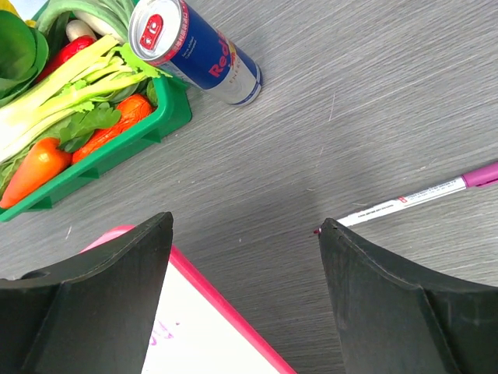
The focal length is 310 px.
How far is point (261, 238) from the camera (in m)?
0.32
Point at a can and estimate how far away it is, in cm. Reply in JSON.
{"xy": [170, 37], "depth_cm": 21.2}
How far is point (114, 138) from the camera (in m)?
0.34
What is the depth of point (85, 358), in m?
0.08
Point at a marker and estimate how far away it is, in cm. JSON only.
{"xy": [483, 177], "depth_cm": 22.6}
